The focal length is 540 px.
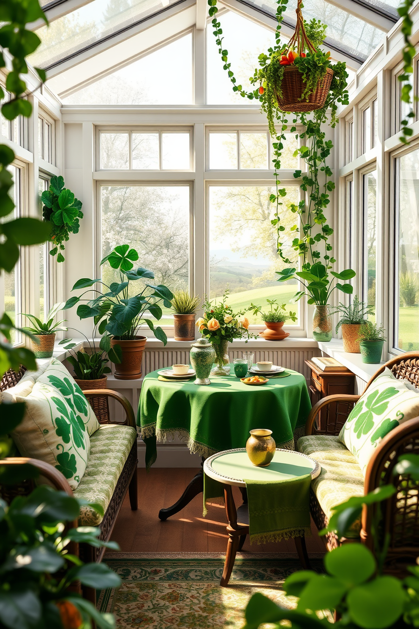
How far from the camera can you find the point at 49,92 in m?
4.15

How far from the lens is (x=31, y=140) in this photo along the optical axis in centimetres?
376

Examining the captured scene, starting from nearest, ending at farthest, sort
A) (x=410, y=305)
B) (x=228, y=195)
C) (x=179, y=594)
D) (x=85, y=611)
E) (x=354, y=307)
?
(x=85, y=611) < (x=179, y=594) < (x=410, y=305) < (x=354, y=307) < (x=228, y=195)

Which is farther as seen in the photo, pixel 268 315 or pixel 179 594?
pixel 268 315

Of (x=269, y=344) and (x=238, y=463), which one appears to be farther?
(x=269, y=344)

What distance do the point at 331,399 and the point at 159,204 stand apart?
2.34m

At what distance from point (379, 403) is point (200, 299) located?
7.62 feet

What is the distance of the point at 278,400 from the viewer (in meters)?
2.94

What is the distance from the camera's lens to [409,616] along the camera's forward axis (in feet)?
2.13

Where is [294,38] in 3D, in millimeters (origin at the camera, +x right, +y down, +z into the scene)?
(487, -1584, 3111)

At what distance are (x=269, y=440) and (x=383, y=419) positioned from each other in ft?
1.67

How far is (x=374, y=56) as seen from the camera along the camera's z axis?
11.7 ft

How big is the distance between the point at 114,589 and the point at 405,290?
2268 mm

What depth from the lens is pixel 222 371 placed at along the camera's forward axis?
350 centimetres

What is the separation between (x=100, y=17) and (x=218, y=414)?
9.80 feet

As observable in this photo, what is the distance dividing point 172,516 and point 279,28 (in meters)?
3.06

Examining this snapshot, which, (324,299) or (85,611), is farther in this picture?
(324,299)

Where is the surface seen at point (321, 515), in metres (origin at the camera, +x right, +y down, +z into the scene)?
(0.46, 0.83, 2.25)

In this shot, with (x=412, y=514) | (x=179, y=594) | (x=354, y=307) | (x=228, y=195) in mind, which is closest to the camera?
(x=412, y=514)

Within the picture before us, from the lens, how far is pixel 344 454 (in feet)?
9.00

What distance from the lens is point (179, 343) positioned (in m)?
4.37

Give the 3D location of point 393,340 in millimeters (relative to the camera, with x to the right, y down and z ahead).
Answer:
(1182, 167, 3477)

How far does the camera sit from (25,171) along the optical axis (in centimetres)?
382
